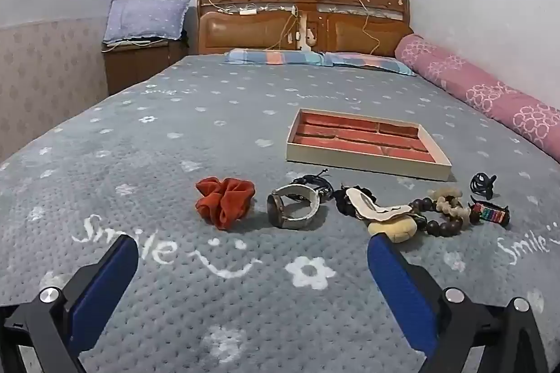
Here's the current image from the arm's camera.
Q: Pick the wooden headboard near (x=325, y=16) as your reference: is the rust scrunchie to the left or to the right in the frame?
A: left
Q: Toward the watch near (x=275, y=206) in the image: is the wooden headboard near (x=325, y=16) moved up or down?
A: down
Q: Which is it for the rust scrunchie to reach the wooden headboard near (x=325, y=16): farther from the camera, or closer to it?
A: farther
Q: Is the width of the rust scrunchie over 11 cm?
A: no
